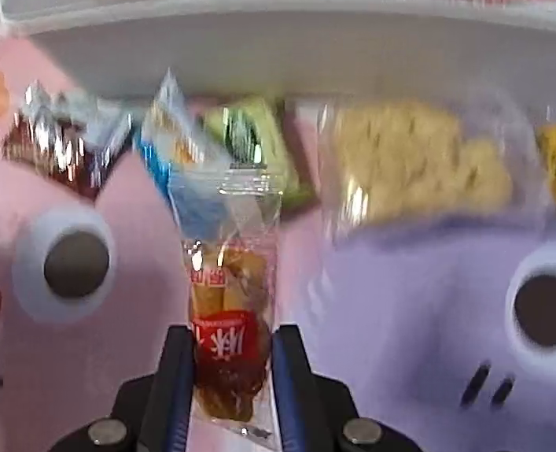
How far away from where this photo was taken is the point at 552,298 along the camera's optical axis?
0.691 feet

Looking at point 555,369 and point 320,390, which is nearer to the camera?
point 320,390

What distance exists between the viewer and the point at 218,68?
23.1 cm

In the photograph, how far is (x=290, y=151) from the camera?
9.50 inches

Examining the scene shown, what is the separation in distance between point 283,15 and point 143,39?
0.070 m

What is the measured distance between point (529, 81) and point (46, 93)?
0.907 feet

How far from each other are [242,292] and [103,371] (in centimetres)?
14.7

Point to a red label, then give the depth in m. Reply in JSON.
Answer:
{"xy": [227, 339], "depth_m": 0.113}

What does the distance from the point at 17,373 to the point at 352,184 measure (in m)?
0.201

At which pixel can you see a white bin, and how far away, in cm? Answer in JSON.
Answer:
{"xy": [309, 50], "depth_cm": 21.1}

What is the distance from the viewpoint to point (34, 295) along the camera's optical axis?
0.241 m

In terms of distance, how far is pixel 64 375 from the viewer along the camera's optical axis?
22.5 cm

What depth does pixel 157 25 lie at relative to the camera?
19.9 centimetres

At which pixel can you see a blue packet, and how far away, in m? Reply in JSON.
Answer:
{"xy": [183, 153], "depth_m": 0.221}

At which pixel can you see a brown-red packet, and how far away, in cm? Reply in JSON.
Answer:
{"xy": [57, 145], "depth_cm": 25.8}

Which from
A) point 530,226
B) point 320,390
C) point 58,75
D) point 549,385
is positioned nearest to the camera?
point 320,390

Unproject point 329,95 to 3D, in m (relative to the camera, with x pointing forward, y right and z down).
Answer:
(0.249, 0.028, -0.069)

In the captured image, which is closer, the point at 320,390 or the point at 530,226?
the point at 320,390

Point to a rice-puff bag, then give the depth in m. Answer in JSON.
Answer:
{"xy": [419, 161], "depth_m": 0.208}

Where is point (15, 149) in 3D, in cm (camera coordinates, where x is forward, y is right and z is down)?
(26.9, -16.5, -4.8)

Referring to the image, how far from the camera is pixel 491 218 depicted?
0.226 metres

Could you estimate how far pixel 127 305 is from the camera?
0.766ft
